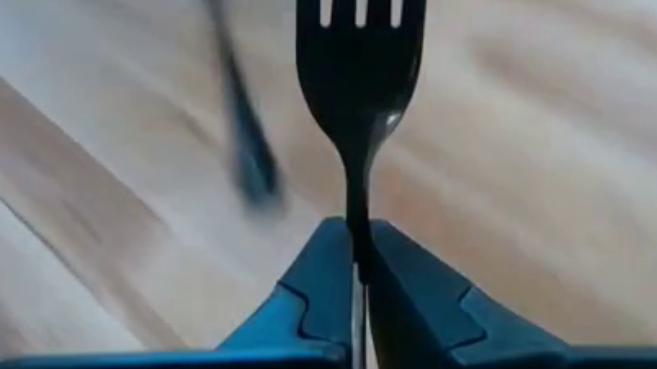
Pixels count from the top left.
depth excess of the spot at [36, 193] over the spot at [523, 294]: 5 cm
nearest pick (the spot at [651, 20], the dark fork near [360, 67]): the dark fork near [360, 67]
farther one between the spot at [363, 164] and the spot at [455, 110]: the spot at [455, 110]
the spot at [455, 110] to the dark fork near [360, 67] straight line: 14 cm
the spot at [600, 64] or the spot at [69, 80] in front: the spot at [600, 64]
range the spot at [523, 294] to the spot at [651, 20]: 13 cm
